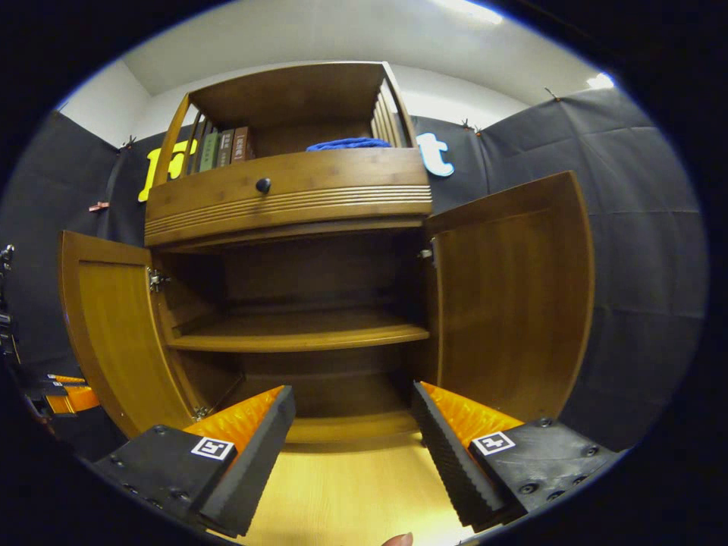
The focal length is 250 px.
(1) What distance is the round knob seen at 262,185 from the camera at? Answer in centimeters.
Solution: 13.2 cm
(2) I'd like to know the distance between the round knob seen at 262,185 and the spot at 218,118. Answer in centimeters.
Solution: 20.4 cm
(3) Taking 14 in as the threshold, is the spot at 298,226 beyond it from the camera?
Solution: no
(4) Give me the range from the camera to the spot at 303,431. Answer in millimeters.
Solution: 187 mm
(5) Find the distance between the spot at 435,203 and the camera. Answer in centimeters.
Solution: 36.5 cm
